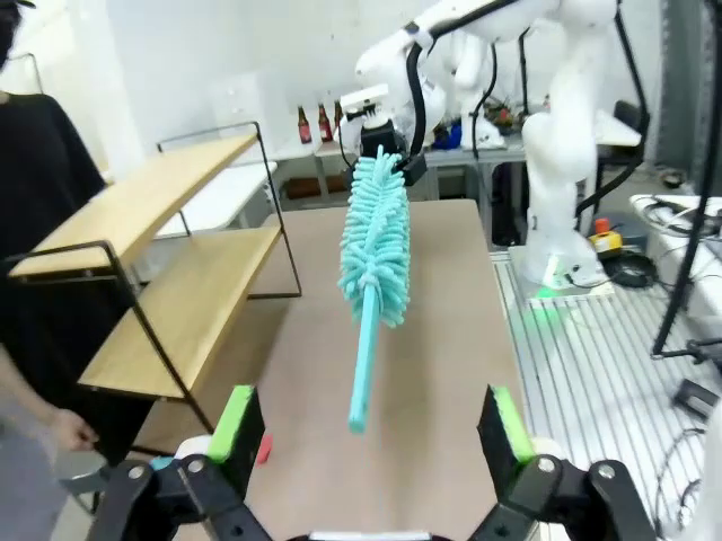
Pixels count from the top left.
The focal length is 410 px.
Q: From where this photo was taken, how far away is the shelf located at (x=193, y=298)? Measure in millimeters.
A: 580 mm
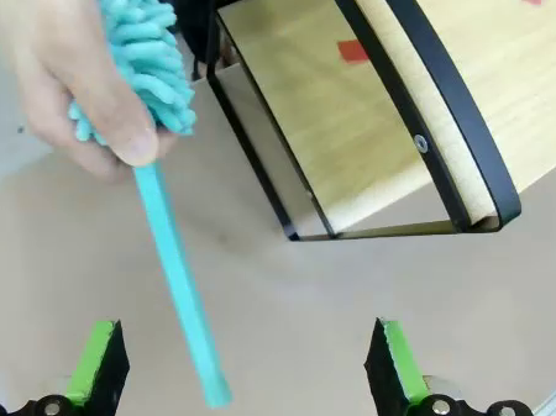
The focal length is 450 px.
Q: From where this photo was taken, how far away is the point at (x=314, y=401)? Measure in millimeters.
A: 482 mm
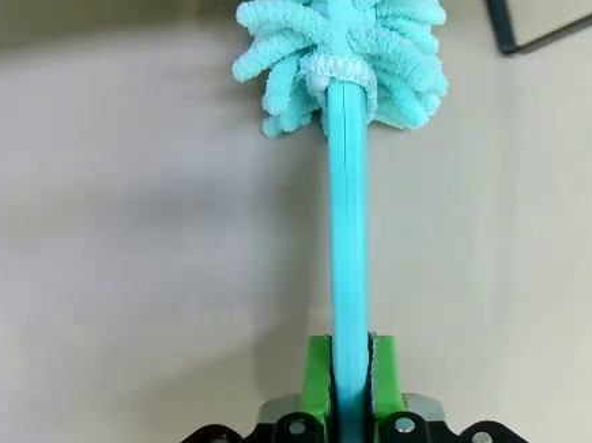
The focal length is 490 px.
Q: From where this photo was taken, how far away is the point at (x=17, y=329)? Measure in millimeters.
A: 159 mm
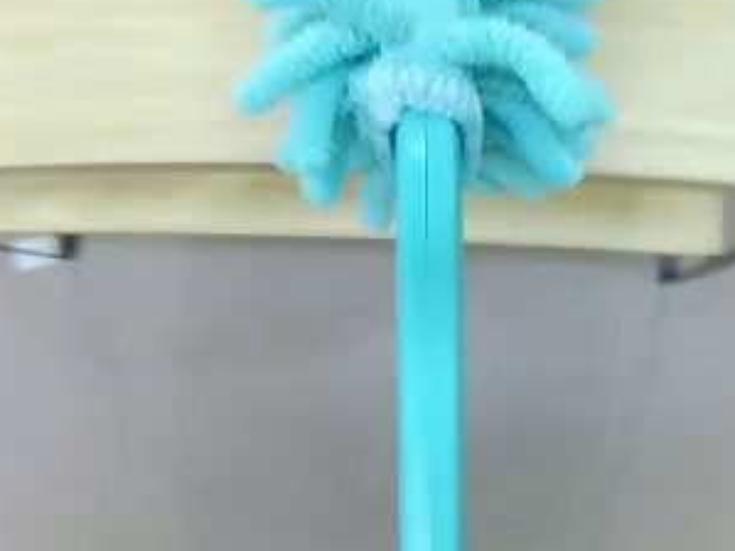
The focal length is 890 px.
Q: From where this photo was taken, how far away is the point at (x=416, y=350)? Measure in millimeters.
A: 129 mm
